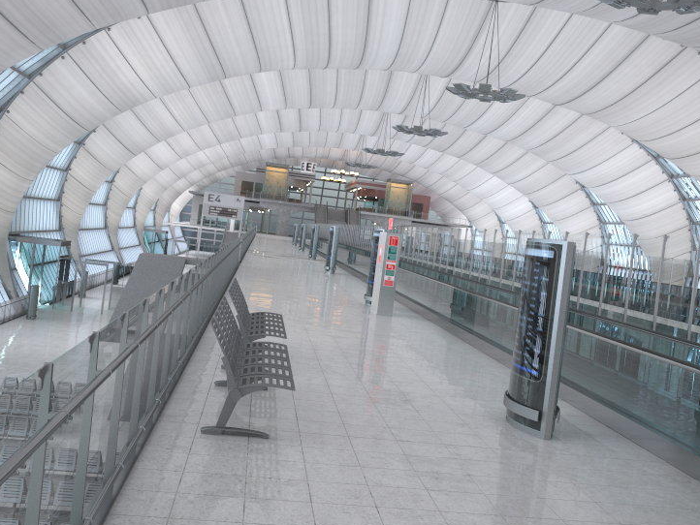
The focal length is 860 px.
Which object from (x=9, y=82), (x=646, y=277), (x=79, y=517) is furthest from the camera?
(x=9, y=82)

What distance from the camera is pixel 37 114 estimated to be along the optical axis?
148 feet

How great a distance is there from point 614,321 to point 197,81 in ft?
134

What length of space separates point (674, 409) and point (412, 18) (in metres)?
39.3

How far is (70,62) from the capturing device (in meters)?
43.4

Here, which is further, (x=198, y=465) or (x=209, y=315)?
(x=209, y=315)

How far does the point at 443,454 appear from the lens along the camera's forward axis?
7.06 meters

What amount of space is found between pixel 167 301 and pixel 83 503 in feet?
11.9

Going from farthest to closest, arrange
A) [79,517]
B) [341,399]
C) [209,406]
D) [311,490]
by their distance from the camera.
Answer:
1. [341,399]
2. [209,406]
3. [311,490]
4. [79,517]

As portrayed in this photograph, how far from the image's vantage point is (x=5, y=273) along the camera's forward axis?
48857 millimetres

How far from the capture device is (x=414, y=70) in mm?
51618

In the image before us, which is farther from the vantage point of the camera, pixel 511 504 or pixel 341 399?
pixel 341 399

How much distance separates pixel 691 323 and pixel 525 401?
3563 mm

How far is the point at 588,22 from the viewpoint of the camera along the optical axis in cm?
4358

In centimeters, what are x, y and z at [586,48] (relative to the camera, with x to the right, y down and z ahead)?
(1272, -1152, 4539)

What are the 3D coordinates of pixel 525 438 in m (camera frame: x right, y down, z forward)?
(1.64, 1.65, 8.02)

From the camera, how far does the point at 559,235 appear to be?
51.9 ft

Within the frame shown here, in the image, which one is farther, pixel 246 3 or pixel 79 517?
pixel 246 3

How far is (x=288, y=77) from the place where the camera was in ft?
206

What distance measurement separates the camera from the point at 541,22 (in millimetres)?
44080

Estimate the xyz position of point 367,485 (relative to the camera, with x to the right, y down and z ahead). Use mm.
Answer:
(127, 1542, 5991)

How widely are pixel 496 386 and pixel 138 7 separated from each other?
24919 millimetres

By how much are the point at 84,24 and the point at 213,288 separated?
19.0 metres
